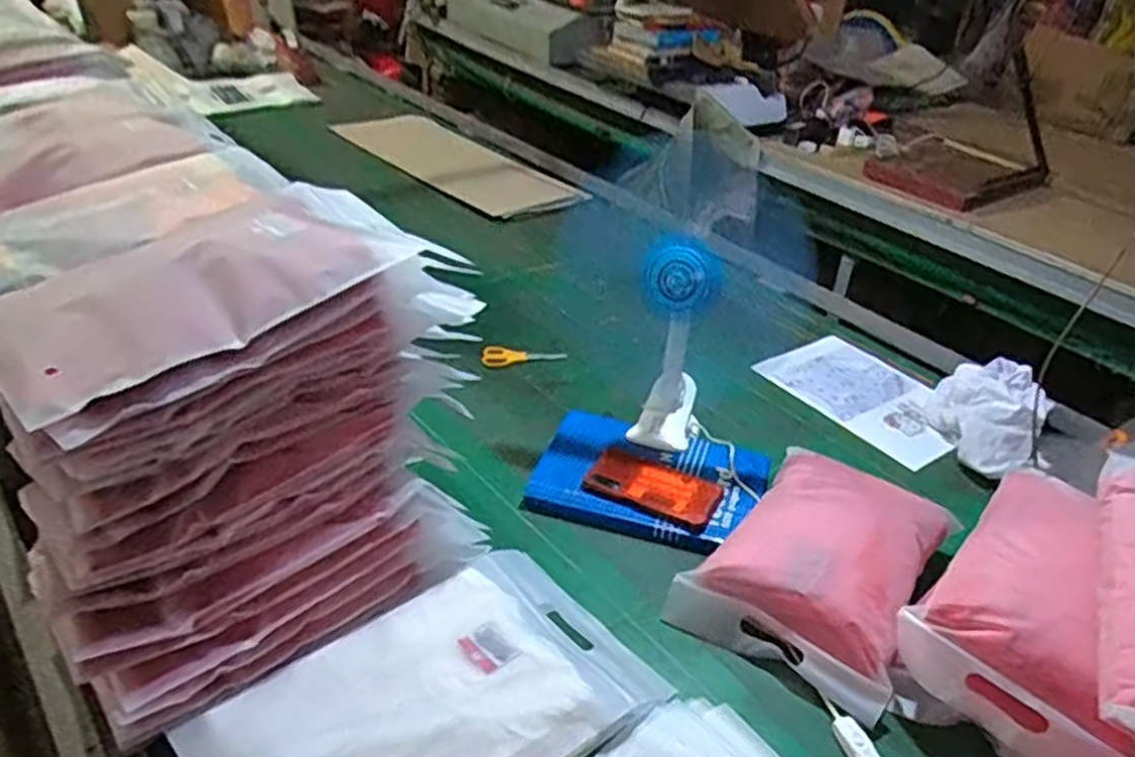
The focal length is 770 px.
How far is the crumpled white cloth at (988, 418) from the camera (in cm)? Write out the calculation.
Edge pixels: (954, 368), (1027, 461)
True size parallel to the image plane ≈ 17.3 cm
Size in the image = √((1027 − 954)² + (461 − 368)²) = 118 px
Distance from the camera = focal length × true size / size in the image = 770 × 17.3 / 118 = 112.9 cm
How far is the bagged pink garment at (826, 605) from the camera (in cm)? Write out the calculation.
Edge pixels: (670, 584), (892, 700)
True size parallel to the image plane ≈ 27.3 cm
Size in the image = √((892 − 670)² + (700 − 584)²) = 250 px
Distance from the camera = focal length × true size / size in the image = 770 × 27.3 / 250 = 84.1 cm
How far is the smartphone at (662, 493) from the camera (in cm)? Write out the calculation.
Edge pixels: (592, 465), (716, 508)
True size parallel to the image plane ≈ 15.9 cm
Size in the image = √((716 − 592)² + (508 − 465)²) = 131 px
Distance from the camera = focal length × true size / size in the image = 770 × 15.9 / 131 = 93.5 cm
